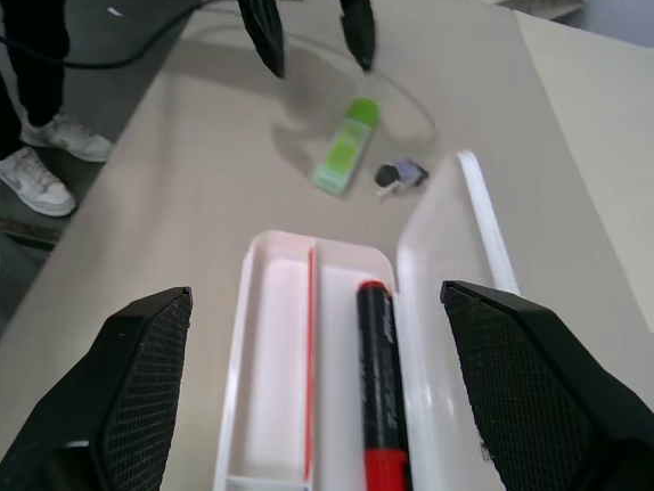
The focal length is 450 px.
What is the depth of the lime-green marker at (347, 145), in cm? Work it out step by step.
Actual size ~ 2.5 cm
Endpoints: (333, 138), (363, 153)
Apparent size = sqrt((363 - 333)**2 + (153 - 138)**2) = 34 px
Depth = focal length * actual size / apparent size = 450 * 2.5 / 34 = 33.1 cm
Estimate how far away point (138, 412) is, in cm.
6.7
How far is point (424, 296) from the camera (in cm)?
23.6
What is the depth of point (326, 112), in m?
0.36
